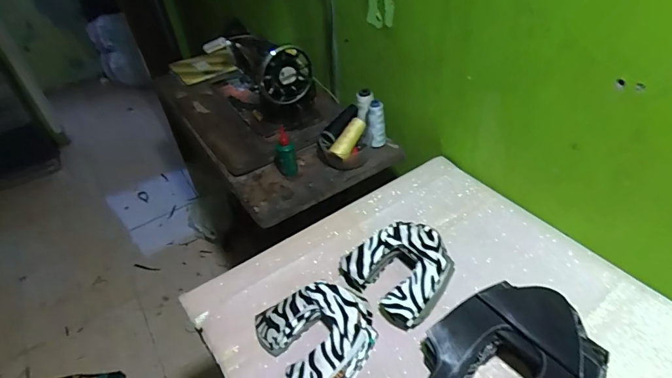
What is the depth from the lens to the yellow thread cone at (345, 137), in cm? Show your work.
Edge pixels: (361, 119), (337, 156)
Physical size parallel to the image plane: about 10.2 cm
Size in the image = sqrt((361 - 337)^2 + (156 - 119)^2) = 44 px
Focal length: about 410 px
Depth = focal length * physical size / size in the image = 410 * 10.2 / 44 = 95.0 cm
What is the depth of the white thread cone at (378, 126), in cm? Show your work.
Edge pixels: (374, 99), (378, 148)
Physical size parallel to the image plane: about 11.3 cm
Size in the image = sqrt((378 - 374)^2 + (148 - 99)^2) = 49 px
Depth = focal length * physical size / size in the image = 410 * 11.3 / 49 = 94.6 cm
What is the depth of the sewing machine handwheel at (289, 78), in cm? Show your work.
Edge pixels: (286, 44), (286, 105)
Physical size parallel to the image plane: about 14.3 cm
Size in the image = 105 - 44 = 61 px
Depth = focal length * physical size / size in the image = 410 * 14.3 / 61 = 96.1 cm
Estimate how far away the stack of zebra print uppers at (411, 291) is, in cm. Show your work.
Edge pixels: (352, 249), (429, 313)
Physical size parallel to the image plane: about 16.6 cm
Size in the image = sqrt((429 - 352)^2 + (313 - 249)^2) = 100 px
Depth = focal length * physical size / size in the image = 410 * 16.6 / 100 = 68.1 cm
